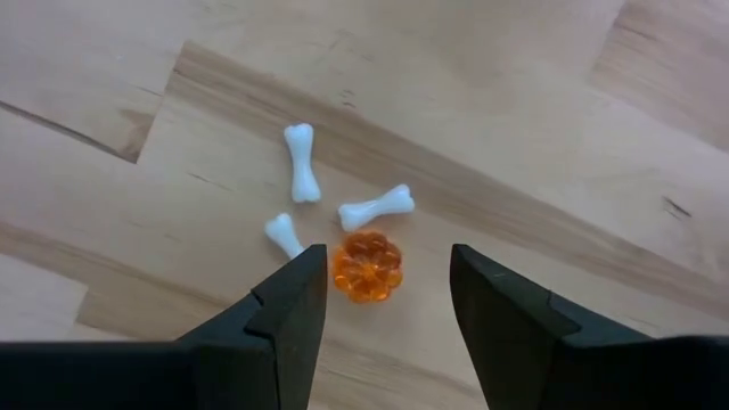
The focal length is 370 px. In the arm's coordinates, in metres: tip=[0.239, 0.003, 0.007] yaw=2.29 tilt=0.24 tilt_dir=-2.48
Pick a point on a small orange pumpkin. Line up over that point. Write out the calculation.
Small orange pumpkin: pixel (367, 267)
Going straight down, the gripper lands at: (392, 253)
Offset right in the image ≈ -0.009 m
Offset up in the image ≈ -0.004 m
Image right, in the arm's axes = (cos(yaw), sin(yaw)) = (cos(2.29), sin(2.29)) = (-0.659, 0.752)
Image up, in the arm's axes = (-sin(yaw), cos(yaw)) = (-0.752, -0.659)
Move = offset right · image right + offset up · image up = -0.009 · (-0.659, 0.752) + (-0.004) · (-0.752, -0.659) = (0.009, -0.004) m
Target = tip + move = (0.239, 0.003) + (0.009, -0.004) = (0.248, -0.001) m
Distance to move = √(0.009² + (-0.004)²) = 0.010 m
Lined up before the move (within 0.02 m)? 0.010 < 0.02, so yes
